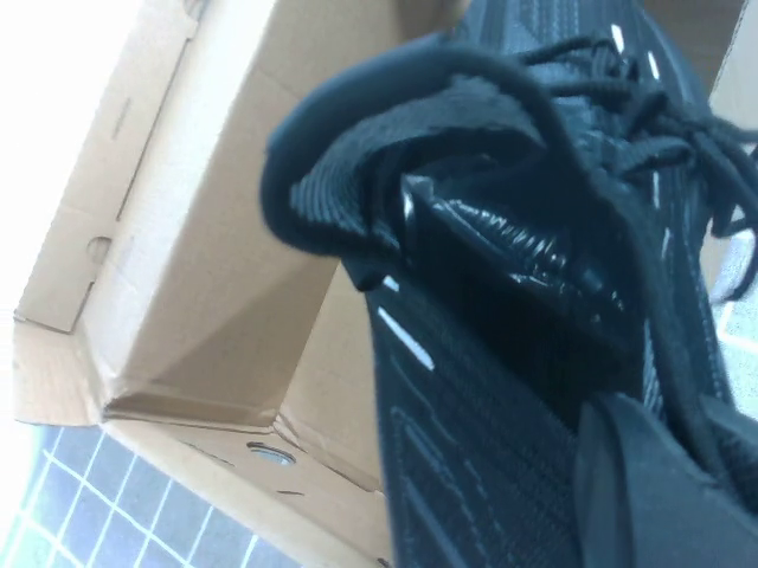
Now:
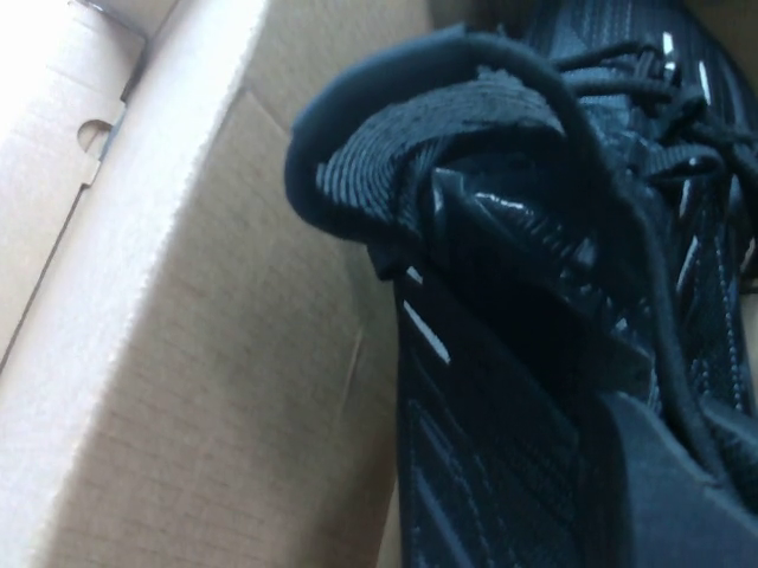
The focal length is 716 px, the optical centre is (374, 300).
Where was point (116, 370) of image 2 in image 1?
[194, 201]
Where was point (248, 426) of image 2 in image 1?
[254, 224]
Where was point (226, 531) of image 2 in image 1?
[243, 268]
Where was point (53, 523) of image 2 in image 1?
[171, 256]
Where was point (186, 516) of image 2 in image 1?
[224, 260]
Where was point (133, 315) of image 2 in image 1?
[201, 178]
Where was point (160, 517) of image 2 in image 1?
[212, 259]
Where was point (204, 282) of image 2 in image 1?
[232, 162]
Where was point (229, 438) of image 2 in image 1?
[244, 229]
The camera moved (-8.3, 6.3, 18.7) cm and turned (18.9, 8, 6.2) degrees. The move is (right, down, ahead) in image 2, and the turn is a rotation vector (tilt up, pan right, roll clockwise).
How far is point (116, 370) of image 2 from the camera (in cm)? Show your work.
Same point in image 1: (194, 201)
Lens distortion: small
With the camera's turn undone = (194, 201) rotated by (-18.9, -8, -6.2) degrees = (82, 468)
Parallax in y = 468 - 370 = 98 px
Pixels from centre = 468 - 300 = 168 px
Depth = (focal length * move down - pixels from centre * move ahead) / parallax = (716 * 6.3 - 168 * 18.7) / 98 = (4510.8 - 3141.6) / 98 = 1369.2 / 98 = 14.0 cm
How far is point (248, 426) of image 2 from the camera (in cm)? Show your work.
Same point in image 1: (254, 224)
Lens distortion: small
With the camera's turn undone = (254, 224) rotated by (-18.9, -8, -6.2) degrees = (148, 485)
Parallax in x = 148 - 248 = -100 px
Pixels from centre = 148 - 374 = -226 px
Depth = (focal length * move right - pixels from centre * move ahead) / parallax = (716 * (-8.3) - (-226) * 18.7) / (-100) = (-5942.8 - (-4226.2)) / (-100) = -1716.6 / (-100) = 17.2 cm
